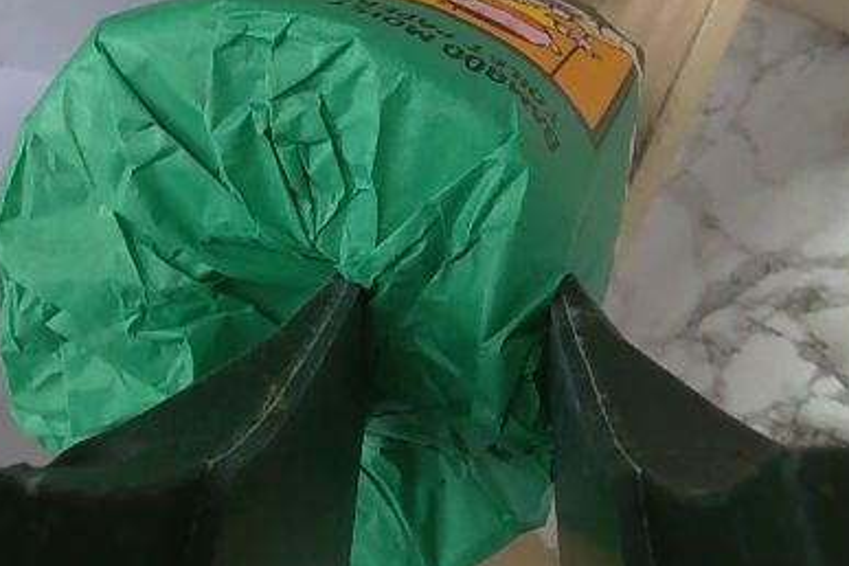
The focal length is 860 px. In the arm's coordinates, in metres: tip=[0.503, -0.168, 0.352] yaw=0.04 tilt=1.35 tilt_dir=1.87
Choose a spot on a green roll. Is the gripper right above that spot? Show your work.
Green roll: at (406, 128)
Going straight down, the gripper lands at: (460, 285)
Gap right in the picture: about 0.018 m (measured in the arm's xy plane; from this camera angle, the point appears left of the landing spot)
Gap up in the picture: about 0.016 m
Picture right, in the arm's axes = (cos(yaw), sin(yaw)) = (cos(0.04), sin(0.04)) = (0.999, 0.040)
Picture up, in the arm's axes = (-sin(yaw), cos(yaw)) = (-0.040, 0.999)
Move = gap right * picture right + gap up * picture up = 0.018 * (0.999, 0.040) + 0.016 * (-0.040, 0.999) = (0.017, 0.017) m
Goal = tip + move = (0.503, -0.168) + (0.017, 0.017) = (0.520, -0.151) m
Distance to move = sqrt(0.017^2 + 0.017^2) = 0.024 m
Lined up (within 0.02 m)? 0.024 >= 0.02, so no
